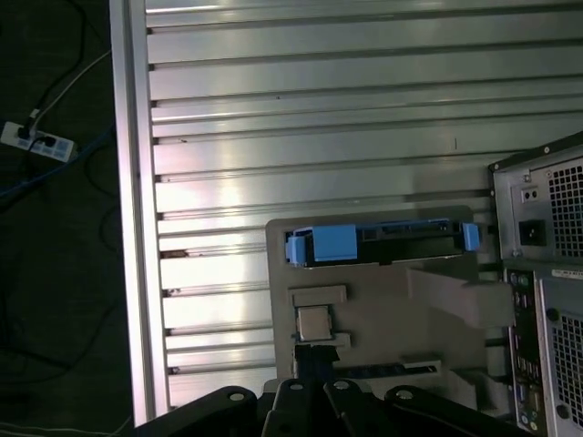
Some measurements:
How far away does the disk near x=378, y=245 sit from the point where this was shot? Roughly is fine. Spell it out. two hundred twenty-four millimetres
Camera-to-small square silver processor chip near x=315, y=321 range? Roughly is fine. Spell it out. three hundred fifty-eight millimetres
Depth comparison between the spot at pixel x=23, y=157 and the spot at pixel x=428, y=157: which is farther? the spot at pixel x=23, y=157
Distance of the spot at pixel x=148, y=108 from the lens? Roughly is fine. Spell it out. three hundred eighty-one millimetres
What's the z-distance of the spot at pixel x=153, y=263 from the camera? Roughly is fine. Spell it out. three hundred seventy-four millimetres
